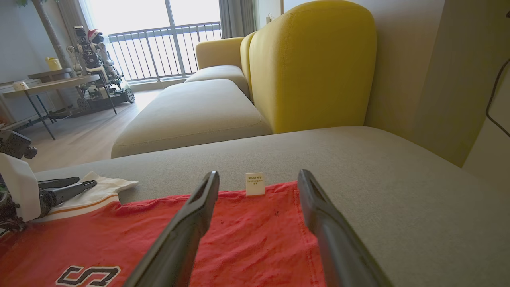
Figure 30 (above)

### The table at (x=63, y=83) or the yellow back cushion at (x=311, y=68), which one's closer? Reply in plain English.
The closer one is the yellow back cushion.

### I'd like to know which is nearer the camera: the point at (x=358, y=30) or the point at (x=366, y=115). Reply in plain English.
The point at (x=358, y=30), it seems.

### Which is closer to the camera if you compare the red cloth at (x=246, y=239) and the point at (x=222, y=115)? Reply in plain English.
The red cloth at (x=246, y=239) is the nearer one.

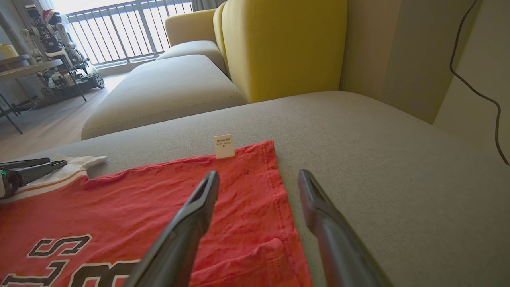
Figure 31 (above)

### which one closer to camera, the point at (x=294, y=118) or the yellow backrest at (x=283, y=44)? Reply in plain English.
The point at (x=294, y=118) is closer.

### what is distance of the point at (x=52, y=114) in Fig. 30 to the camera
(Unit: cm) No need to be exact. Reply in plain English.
Looks like 227 centimetres.

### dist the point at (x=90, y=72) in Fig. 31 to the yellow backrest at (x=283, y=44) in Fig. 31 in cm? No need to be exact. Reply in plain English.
Straight line: 302 centimetres.

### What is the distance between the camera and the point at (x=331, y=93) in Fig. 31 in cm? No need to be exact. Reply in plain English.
Around 52 centimetres.

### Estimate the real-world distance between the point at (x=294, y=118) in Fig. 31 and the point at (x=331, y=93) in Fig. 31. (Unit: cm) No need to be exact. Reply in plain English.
22 centimetres or so.

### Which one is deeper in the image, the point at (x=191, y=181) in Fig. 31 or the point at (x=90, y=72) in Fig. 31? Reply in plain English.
The point at (x=90, y=72) in Fig. 31 is the more distant one.

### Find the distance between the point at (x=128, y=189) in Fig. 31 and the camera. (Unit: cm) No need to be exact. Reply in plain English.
25 centimetres.

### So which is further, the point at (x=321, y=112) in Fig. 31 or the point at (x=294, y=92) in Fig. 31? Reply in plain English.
The point at (x=294, y=92) in Fig. 31 sits farther back.

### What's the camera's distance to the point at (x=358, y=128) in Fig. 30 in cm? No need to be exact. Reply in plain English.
Roughly 53 centimetres from the viewpoint.

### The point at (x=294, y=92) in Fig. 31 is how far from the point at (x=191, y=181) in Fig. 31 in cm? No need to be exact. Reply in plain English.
The distance is about 51 centimetres.

